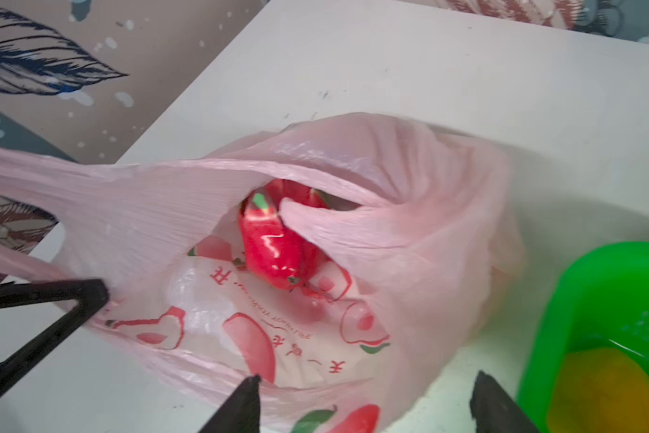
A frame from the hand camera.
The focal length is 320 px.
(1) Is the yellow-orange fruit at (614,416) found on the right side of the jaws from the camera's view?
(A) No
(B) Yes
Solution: (B)
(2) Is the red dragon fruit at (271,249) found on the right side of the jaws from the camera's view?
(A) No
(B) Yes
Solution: (A)
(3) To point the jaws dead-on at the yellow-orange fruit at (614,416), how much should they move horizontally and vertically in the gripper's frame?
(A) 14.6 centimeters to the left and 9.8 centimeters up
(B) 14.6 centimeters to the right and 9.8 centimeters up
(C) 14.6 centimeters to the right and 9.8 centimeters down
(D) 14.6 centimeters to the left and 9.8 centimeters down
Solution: (C)
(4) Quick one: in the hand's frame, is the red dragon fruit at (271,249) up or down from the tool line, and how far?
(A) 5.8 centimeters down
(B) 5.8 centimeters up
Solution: (A)
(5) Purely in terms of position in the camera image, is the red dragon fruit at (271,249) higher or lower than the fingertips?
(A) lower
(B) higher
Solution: (B)
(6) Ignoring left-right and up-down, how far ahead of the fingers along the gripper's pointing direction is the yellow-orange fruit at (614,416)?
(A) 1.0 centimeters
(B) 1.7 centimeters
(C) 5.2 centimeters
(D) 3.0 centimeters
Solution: (C)
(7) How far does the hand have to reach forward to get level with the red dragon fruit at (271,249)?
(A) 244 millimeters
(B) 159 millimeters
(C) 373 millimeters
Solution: (B)
